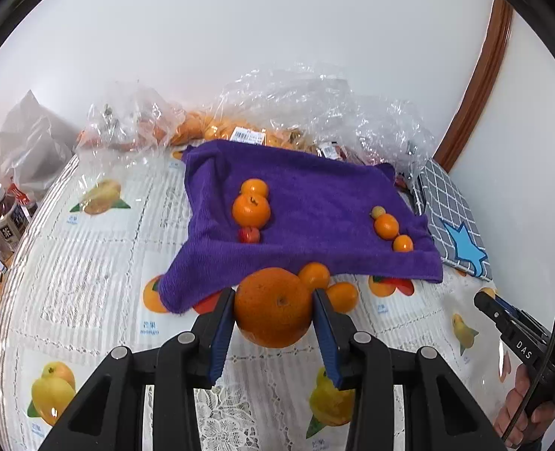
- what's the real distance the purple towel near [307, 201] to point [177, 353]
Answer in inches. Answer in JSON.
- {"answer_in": 11.5}
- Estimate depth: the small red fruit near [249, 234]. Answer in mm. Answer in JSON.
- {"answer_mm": 234}
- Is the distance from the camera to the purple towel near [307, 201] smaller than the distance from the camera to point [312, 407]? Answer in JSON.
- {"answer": false}
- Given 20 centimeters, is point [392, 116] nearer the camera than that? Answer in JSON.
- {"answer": false}
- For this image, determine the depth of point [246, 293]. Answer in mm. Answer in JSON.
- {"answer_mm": 104}
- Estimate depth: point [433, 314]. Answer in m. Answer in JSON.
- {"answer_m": 0.251}
